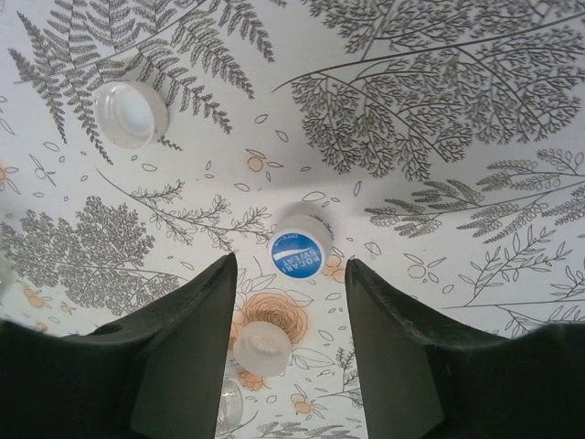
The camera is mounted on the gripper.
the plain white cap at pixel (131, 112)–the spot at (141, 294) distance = 11 cm.
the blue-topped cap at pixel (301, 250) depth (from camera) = 17 cm.
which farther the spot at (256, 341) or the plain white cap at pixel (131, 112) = The spot at (256, 341).
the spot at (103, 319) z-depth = 24 cm.
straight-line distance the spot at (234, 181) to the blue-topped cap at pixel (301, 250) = 5 cm.
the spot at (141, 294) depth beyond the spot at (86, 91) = 5 cm.
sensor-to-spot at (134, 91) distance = 16 cm.
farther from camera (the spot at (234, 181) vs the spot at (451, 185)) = The spot at (234, 181).
